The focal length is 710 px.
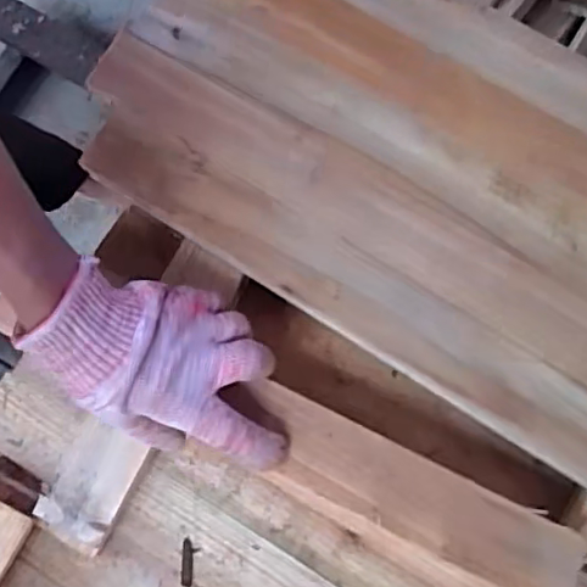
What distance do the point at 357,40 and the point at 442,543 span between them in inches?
13.74

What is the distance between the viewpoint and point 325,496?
0.466 metres

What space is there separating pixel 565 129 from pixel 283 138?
0.198 meters

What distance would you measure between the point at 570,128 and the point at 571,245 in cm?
8.4

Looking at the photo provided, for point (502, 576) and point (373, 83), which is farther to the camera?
point (373, 83)

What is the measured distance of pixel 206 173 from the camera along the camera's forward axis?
0.493 metres

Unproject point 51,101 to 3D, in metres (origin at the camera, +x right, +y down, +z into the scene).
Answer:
(-0.377, -0.300, 1.059)

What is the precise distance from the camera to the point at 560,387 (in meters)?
0.481

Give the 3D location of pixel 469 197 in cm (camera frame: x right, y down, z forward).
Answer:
(12.1, -6.7, 49.6)

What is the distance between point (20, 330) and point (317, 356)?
0.732 feet

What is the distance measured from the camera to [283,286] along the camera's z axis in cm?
49.1

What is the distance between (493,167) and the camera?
498 mm

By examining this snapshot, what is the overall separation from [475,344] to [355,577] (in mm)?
186

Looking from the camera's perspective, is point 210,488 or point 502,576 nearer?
point 502,576

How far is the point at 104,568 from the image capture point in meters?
0.515

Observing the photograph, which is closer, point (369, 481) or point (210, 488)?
point (369, 481)

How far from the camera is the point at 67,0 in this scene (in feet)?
3.618

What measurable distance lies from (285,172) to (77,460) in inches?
9.87

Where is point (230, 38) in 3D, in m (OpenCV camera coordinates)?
(-0.047, -0.191, 0.512)

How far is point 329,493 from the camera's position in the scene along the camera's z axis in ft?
1.528

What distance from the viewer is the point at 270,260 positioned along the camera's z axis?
49.0cm
